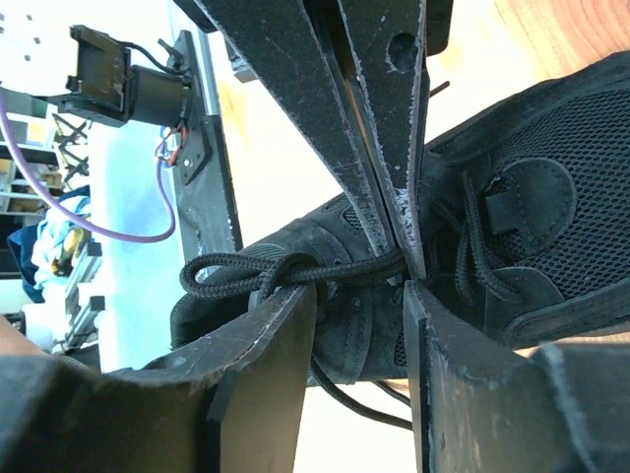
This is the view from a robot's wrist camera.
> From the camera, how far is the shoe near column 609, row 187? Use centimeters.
12
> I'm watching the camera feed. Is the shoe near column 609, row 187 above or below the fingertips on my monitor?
Above.
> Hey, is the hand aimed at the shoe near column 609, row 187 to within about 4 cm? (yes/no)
No.
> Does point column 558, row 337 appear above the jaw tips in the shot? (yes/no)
No.
